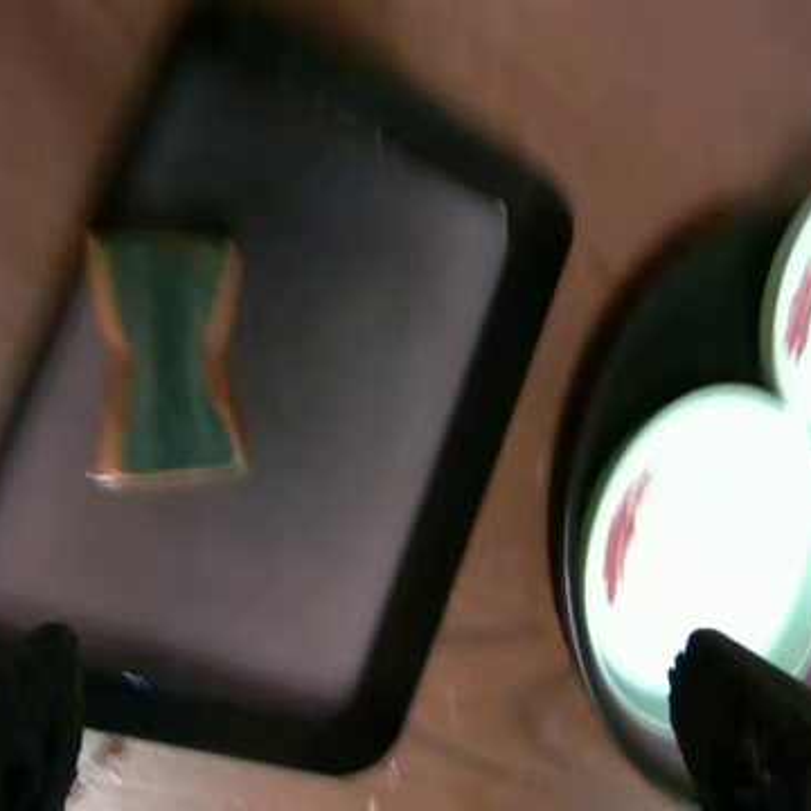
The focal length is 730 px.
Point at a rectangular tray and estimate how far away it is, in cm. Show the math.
Position in the image: (246, 593)
Opposite edges: (135, 736), (407, 90)
Span in the image = √((407 − 135)² + (736 − 90)²) = 701 px
Real span ≈ 30.5 cm
Depth = focal length × real span / span in the image = 730 × 30.5 / 701 = 31.8 cm
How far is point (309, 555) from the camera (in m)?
0.323
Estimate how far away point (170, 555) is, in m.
0.300
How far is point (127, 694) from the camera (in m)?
0.295
